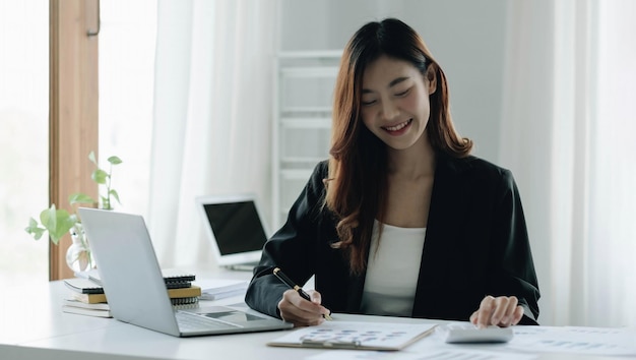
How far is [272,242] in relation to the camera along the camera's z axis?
2.20 metres

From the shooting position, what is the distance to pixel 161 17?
3.89 meters

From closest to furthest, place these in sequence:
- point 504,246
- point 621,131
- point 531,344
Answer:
point 531,344 < point 504,246 < point 621,131

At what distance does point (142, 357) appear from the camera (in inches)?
59.3

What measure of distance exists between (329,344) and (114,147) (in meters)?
2.73

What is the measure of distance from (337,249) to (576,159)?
4.56 ft

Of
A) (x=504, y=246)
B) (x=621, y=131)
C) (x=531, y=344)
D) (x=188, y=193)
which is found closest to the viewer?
(x=531, y=344)

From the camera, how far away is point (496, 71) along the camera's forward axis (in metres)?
3.62

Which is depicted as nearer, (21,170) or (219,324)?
(219,324)

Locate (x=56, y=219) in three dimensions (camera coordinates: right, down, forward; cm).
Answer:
(-87, 13, 293)

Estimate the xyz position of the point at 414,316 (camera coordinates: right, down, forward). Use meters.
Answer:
(0.23, 0.33, 2.12)

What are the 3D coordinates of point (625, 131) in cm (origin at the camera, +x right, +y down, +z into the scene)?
(112, -18, 320)

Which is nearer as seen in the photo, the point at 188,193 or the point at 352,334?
the point at 352,334

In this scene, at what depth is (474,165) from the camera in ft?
7.38

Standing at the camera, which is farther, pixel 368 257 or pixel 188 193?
pixel 188 193

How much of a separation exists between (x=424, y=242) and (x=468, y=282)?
14 centimetres

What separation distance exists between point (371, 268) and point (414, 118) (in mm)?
389

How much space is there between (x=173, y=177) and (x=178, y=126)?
0.75 feet

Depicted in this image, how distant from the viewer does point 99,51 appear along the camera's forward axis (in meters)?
4.05

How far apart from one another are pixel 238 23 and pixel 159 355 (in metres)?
2.60

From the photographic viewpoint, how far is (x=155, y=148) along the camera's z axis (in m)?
3.90

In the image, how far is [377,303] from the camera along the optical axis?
2.18 meters

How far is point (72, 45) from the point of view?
3869 millimetres
